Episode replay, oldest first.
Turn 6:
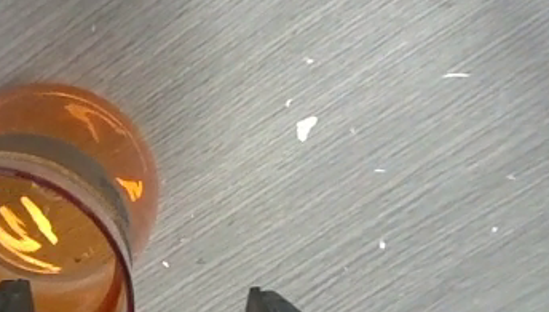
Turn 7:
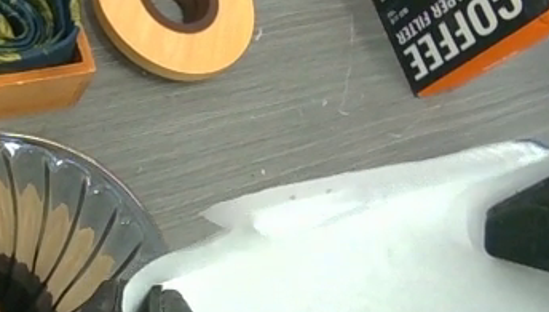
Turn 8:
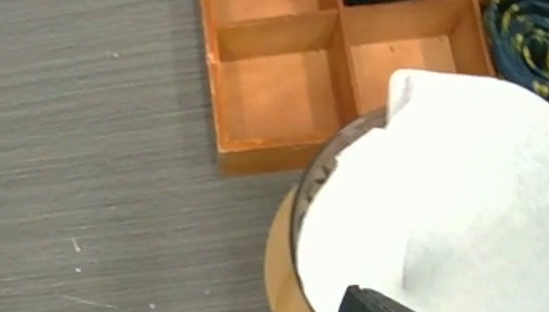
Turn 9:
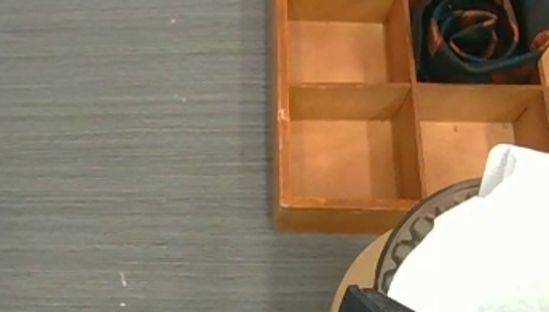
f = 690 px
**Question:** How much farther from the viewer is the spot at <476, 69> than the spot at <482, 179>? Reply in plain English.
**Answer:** Along the optical axis, the spot at <476, 69> is offset behind the spot at <482, 179> by 205 mm.

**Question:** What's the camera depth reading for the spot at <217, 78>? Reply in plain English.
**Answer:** The depth of the spot at <217, 78> is 531 mm.

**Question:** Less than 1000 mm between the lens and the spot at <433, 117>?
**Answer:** yes

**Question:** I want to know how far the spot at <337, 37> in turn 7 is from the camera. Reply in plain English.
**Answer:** The spot at <337, 37> in turn 7 is at a depth of 585 mm.

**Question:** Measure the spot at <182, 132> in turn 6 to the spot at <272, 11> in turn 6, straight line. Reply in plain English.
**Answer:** The vector from the spot at <182, 132> in turn 6 to the spot at <272, 11> in turn 6 has a length of 59 mm.

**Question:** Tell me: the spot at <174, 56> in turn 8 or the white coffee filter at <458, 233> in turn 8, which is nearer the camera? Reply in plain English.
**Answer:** Comparing how far the spot at <174, 56> in turn 8 and the white coffee filter at <458, 233> in turn 8 are from the camera, the nearer is the white coffee filter at <458, 233> in turn 8.

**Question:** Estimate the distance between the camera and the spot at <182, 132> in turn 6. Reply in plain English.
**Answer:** The spot at <182, 132> in turn 6 has a depth from the camera of 287 mm.

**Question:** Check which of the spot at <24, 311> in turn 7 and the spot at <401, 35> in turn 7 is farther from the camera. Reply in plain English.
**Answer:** Comparing how far the spot at <24, 311> in turn 7 and the spot at <401, 35> in turn 7 are from the camera, the farther is the spot at <401, 35> in turn 7.

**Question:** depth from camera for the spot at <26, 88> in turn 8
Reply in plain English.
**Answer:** The depth of the spot at <26, 88> in turn 8 is 490 mm.

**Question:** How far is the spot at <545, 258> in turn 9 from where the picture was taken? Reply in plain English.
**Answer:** The spot at <545, 258> in turn 9 appears at a camera distance of 262 mm.

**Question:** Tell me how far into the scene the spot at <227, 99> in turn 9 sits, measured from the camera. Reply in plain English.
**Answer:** Relative to the camera, the spot at <227, 99> in turn 9 sits at a depth of 524 mm.

